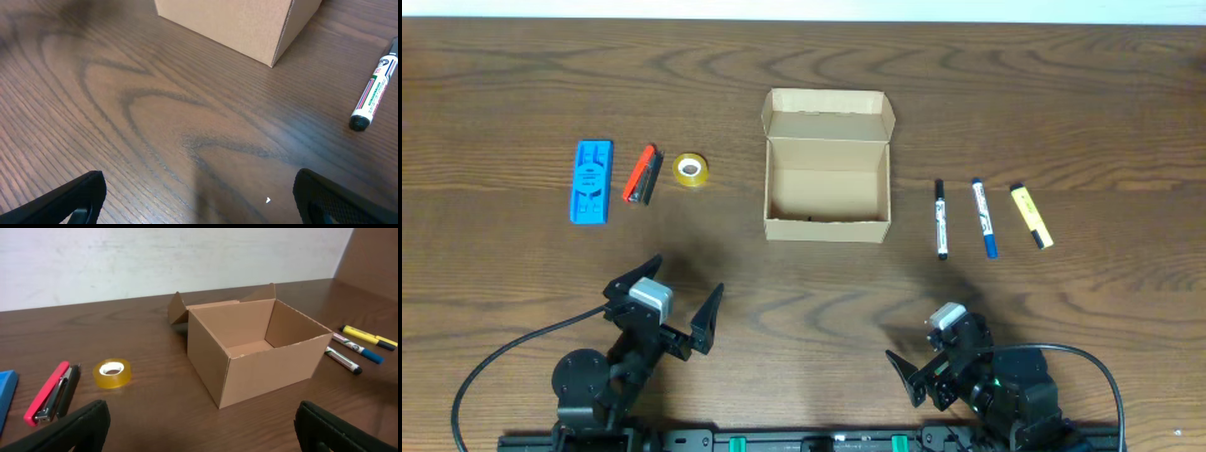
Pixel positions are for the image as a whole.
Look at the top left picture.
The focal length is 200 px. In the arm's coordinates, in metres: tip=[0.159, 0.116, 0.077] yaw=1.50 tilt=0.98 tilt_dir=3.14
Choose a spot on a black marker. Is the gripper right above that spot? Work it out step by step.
Black marker: at (373, 87)
Where the gripper would land: (207, 207)
Error right in the image ≈ 0.164 m
Error up in the image ≈ 0.104 m
Image right, in the arm's axes = (cos(yaw), sin(yaw)) = (cos(1.50), sin(1.50)) = (0.071, 0.997)
Image up, in the arm's axes = (-sin(yaw), cos(yaw)) = (-0.997, 0.071)
Move = error right × image right + error up × image up = 0.164 × (0.071, 0.997) + 0.104 × (-0.997, 0.071) = (-0.092, 0.171) m
Goal = tip + move = (0.159, 0.116) + (-0.092, 0.171) = (0.067, 0.287) m
Length of the move = √((-0.092)² + 0.171²) = 0.194 m
Lined up (within 0.02 m)? 0.194 ≥ 0.02, so no
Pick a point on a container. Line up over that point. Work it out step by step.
Container: at (236, 25)
Where the gripper would land: (207, 207)
Error right in the image ≈ 0.037 m
Error up in the image ≈ 0.178 m
Image right, in the arm's axes = (cos(yaw), sin(yaw)) = (cos(1.50), sin(1.50)) = (0.071, 0.997)
Image up, in the arm's axes = (-sin(yaw), cos(yaw)) = (-0.997, 0.071)
Move = error right × image right + error up × image up = 0.037 × (0.071, 0.997) + 0.178 × (-0.997, 0.071) = (-0.175, 0.050) m
Goal = tip + move = (0.159, 0.116) + (-0.175, 0.050) = (-0.016, 0.166) m
Length of the move = √((-0.175)² + 0.050²) = 0.182 m
Lined up before the move (within 0.02 m)? 0.182 ≥ 0.02, so no
